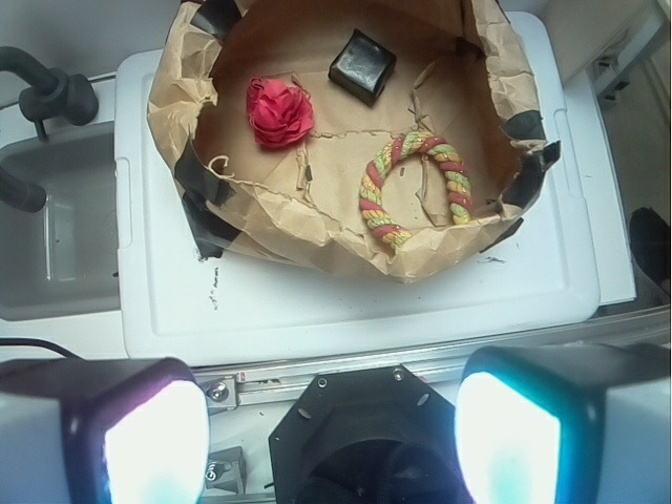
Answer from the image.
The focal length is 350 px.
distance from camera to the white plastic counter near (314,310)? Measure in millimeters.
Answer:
~293 millimeters.
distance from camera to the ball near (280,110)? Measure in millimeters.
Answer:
~261 millimeters.
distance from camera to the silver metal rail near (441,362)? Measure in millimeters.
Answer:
~287 millimeters.
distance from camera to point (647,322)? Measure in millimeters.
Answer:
~283 millimeters.
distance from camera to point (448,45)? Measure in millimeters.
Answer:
~290 millimeters.
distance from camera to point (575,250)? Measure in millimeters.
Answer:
~291 millimeters.
